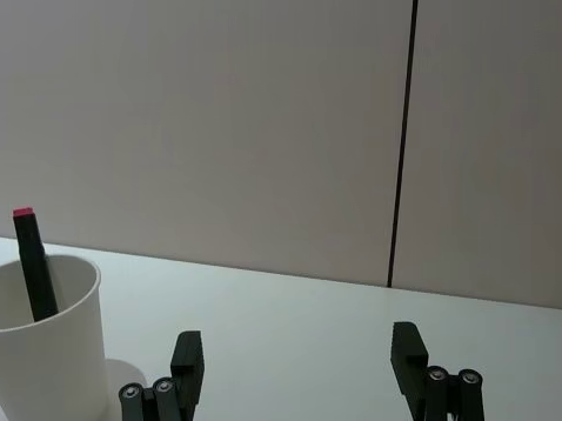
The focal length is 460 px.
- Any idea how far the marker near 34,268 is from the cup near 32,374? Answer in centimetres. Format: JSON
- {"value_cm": 7.7}
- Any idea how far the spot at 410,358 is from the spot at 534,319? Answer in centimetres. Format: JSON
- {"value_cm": 38.3}
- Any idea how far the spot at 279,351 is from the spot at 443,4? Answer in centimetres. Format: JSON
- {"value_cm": 33.6}
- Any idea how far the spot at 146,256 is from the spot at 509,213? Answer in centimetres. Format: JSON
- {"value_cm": 41.6}
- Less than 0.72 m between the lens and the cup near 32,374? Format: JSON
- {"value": true}
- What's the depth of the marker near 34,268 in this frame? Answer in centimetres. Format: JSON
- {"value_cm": 33.1}
